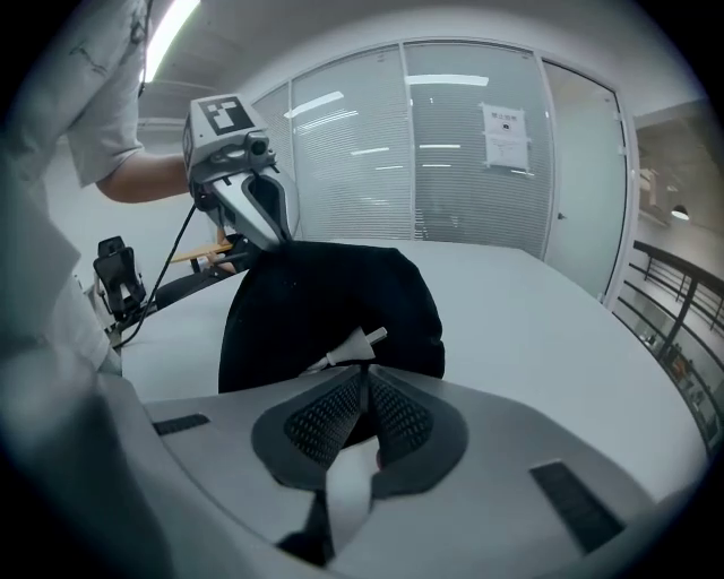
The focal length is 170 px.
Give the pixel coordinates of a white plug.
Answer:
[359, 339]

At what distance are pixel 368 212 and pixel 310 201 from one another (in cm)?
53.5

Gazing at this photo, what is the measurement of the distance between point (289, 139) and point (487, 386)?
1.907 m

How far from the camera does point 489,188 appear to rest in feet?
2.849

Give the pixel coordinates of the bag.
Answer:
[327,293]

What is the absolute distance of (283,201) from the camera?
16.8cm

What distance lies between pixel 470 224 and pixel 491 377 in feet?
3.815

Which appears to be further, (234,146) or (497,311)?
(497,311)

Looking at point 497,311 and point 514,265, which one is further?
point 514,265

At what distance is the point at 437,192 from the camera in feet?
3.303

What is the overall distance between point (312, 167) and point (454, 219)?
1173 mm

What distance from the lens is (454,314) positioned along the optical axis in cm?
24.1

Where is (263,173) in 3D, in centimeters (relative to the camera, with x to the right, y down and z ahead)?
(-11.9, -13.3, 16.6)

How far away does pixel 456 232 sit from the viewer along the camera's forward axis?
1064 millimetres

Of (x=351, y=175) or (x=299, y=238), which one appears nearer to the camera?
(x=351, y=175)

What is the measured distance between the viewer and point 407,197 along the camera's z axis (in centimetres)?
108.9

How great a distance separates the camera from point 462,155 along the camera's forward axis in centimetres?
84.8

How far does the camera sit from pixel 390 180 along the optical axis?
42.50 inches

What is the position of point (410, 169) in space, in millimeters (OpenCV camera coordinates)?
(314, -782, 1005)
